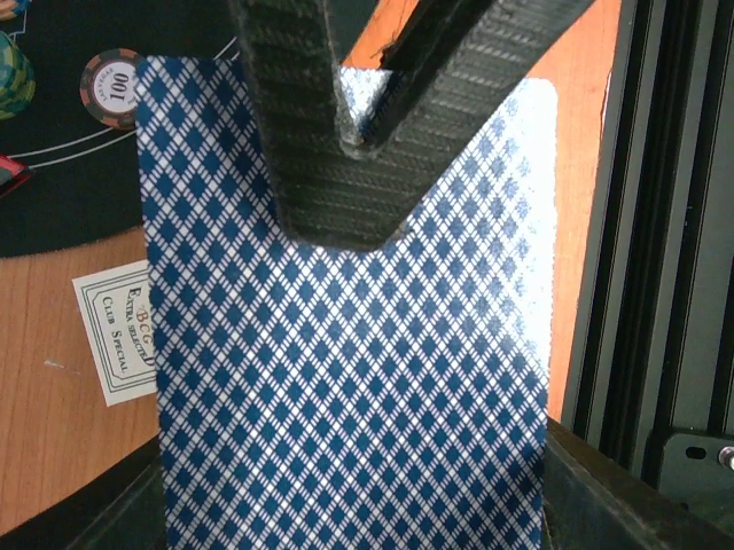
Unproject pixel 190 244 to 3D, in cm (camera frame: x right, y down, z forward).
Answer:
(-2.5, -0.5, 6.6)

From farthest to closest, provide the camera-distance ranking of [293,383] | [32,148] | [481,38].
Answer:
1. [32,148]
2. [293,383]
3. [481,38]

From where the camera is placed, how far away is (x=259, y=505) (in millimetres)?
72

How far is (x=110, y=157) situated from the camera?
0.234 meters

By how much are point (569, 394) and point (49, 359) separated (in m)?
0.285

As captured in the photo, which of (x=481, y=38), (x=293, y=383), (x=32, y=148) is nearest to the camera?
(x=481, y=38)

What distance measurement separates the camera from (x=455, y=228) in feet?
0.230

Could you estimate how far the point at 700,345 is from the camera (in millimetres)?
243

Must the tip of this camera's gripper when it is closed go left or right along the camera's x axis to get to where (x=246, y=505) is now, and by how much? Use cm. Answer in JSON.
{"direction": "left", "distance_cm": 2.0}

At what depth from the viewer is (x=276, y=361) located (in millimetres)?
69

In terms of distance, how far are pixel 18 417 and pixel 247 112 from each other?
259 millimetres

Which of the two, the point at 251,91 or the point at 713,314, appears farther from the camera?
the point at 713,314

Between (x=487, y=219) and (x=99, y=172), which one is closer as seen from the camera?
(x=487, y=219)

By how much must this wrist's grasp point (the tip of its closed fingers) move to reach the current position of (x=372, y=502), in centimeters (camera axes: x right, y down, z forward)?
(0.1, 0.3, -2.1)

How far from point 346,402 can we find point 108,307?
190 millimetres

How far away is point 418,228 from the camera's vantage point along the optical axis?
0.228 ft

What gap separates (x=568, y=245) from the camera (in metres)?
0.240

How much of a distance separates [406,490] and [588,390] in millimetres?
234

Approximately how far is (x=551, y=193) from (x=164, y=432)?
0.234ft

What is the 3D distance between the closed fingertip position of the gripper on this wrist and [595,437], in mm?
219

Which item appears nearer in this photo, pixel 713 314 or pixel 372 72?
pixel 372 72

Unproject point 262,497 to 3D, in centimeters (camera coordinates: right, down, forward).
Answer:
(-1.6, 3.6, 7.2)

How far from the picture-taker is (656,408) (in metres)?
0.245

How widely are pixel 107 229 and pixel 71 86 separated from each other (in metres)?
0.078

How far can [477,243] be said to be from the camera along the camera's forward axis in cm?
7.1

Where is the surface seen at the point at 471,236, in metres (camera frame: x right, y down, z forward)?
(0.017, -0.006, 0.071)

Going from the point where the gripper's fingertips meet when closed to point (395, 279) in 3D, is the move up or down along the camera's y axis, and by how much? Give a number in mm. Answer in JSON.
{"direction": "up", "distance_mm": 34}
